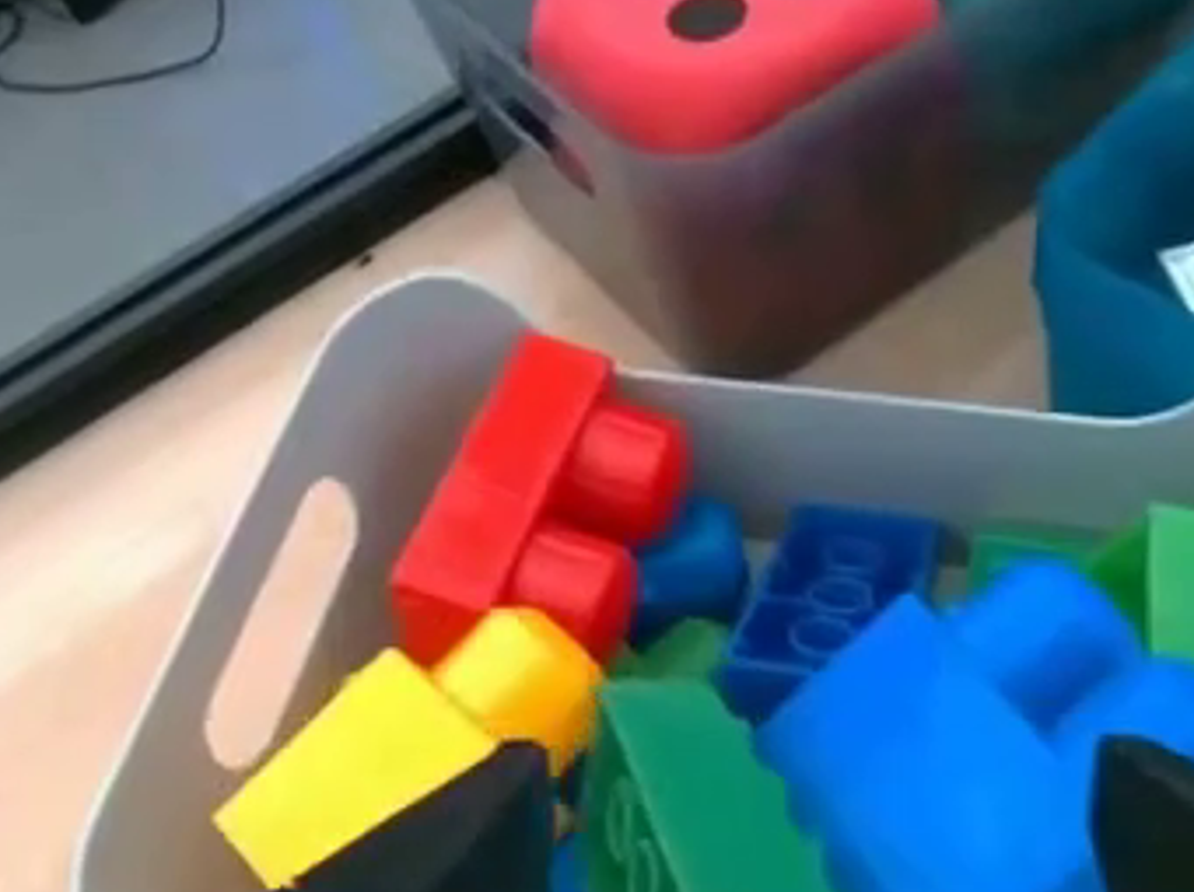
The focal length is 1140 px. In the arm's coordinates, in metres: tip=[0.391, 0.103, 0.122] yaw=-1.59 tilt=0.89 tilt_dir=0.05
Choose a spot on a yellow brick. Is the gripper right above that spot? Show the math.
Yellow brick: pixel (386, 746)
Going straight down, the gripper lands at: (816, 886)
Offset right in the image ≈ -0.067 m
Offset up in the image ≈ 0.030 m
Image right, in the arm's axes = (cos(yaw), sin(yaw)) = (cos(-1.59), sin(-1.59)) = (-0.019, -1.000)
Image up, in the arm's axes = (-sin(yaw), cos(yaw)) = (1.000, -0.019)
Move = offset right × image right + offset up × image up = -0.067 × (-0.019, -1.000) + 0.030 × (1.000, -0.019) = (0.031, 0.066) m
New position = tip + move = (0.391, 0.103) + (0.031, 0.066) = (0.422, 0.169) m
Length of the move = √(0.031² + 0.066²) = 0.073 m
Lined up (within 0.02 m)? 0.073 ≥ 0.02, so no
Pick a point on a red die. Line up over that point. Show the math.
Red die: pixel (695, 29)
Going straight down, the gripper lands at: (816, 886)
Offset right in the image ≈ -0.017 m
Offset up in the image ≈ 0.182 m
Image right, in the arm's axes = (cos(yaw), sin(yaw)) = (cos(-1.59), sin(-1.59)) = (-0.019, -1.000)
Image up, in the arm's axes = (-sin(yaw), cos(yaw)) = (1.000, -0.019)
Move = offset right × image right + offset up × image up = -0.017 × (-0.019, -1.000) + 0.182 × (1.000, -0.019) = (0.182, 0.014) m
New position = tip + move = (0.391, 0.103) + (0.182, 0.014) = (0.573, 0.117) m
Length of the move = √(0.182² + 0.014²) = 0.183 m
Already lined up (within 0.02 m)? 0.183 ≥ 0.02, so no
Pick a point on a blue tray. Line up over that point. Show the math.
Blue tray: pixel (1139, 197)
Going straight down, the gripper lands at: (816, 886)
Offset right in the image ≈ 0.082 m
Offset up in the image ≈ 0.171 m
Image right, in the arm's axes = (cos(yaw), sin(yaw)) = (cos(-1.59), sin(-1.59)) = (-0.019, -1.000)
Image up, in the arm's axes = (-sin(yaw), cos(yaw)) = (1.000, -0.019)
Move = offset right × image right + offset up × image up = 0.082 × (-0.019, -1.000) + 0.171 × (1.000, -0.019) = (0.169, -0.085) m
New position = tip + move = (0.391, 0.103) + (0.169, -0.085) = (0.560, 0.018) m
Length of the move = √(0.169² + (-0.085)²) = 0.189 m
Already lined up (within 0.02 m)? 0.189 ≥ 0.02, so no
